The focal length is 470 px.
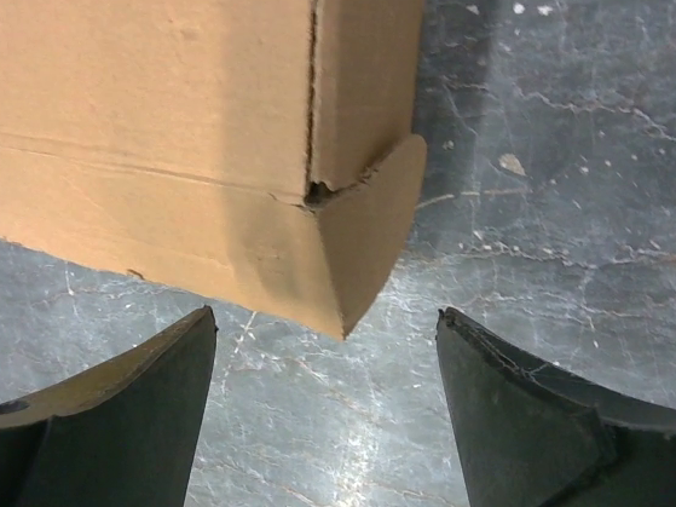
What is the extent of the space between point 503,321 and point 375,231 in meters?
0.067

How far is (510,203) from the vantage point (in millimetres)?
163

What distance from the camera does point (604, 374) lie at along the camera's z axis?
165 millimetres

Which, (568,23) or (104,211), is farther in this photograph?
(104,211)

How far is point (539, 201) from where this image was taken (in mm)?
158

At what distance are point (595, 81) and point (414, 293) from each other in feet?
0.310

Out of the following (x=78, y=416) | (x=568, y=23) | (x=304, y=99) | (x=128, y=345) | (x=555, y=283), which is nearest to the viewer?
(x=78, y=416)

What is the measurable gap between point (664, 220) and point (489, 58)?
2.89 inches

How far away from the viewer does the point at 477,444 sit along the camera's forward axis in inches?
4.37

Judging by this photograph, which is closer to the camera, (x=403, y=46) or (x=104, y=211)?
(x=403, y=46)

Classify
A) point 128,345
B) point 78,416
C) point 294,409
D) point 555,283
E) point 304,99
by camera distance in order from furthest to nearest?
point 128,345 > point 294,409 > point 555,283 > point 304,99 > point 78,416

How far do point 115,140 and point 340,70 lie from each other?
0.082m

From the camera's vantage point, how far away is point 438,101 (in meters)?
0.164

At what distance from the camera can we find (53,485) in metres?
0.061

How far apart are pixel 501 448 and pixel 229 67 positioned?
11.0cm

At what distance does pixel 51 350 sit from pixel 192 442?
277 millimetres

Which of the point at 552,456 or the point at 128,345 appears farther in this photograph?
the point at 128,345

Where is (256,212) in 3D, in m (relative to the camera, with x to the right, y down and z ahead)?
(-0.023, -0.012, 0.135)

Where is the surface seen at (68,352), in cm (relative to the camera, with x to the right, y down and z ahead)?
(-19.2, 7.1, 32.9)

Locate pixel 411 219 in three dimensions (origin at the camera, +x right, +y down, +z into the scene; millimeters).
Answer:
(27, -12, 175)

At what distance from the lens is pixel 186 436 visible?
117mm

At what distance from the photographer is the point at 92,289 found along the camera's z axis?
0.292 metres

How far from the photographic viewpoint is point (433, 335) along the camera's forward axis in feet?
0.627
